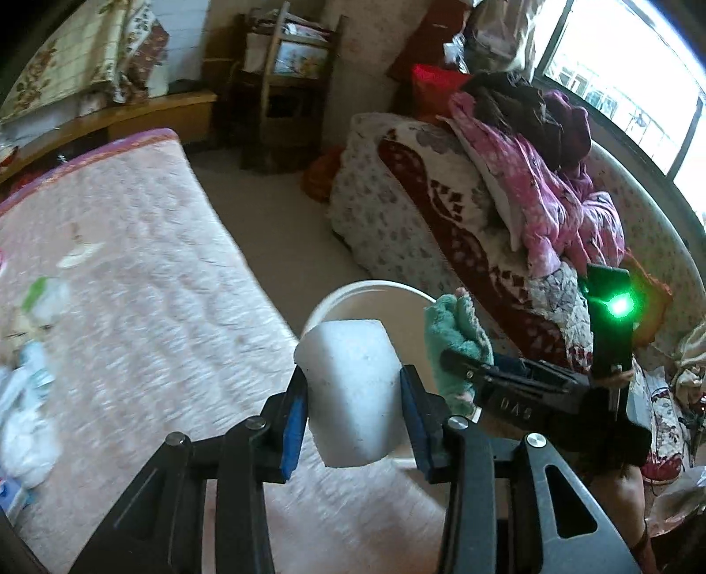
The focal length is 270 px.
Range to pixel (326, 254)? -> approx. 37.1 inches
From this vantage point, how far off is pixel (294, 258)? -> approx. 35.1 inches
From the camera, how far is pixel (351, 106)? -> approx. 45.7 inches
How far away from the viewer does pixel (231, 118) sit? -> approx. 43.9 inches
Work out how far pixel (294, 258) is from pixel (351, 106). -> approx. 37.6 inches
pixel (147, 325) further from lens than pixel (347, 90)
Yes or no? -> no
depth from camera for pixel (148, 406) -> approx. 5.4 inches
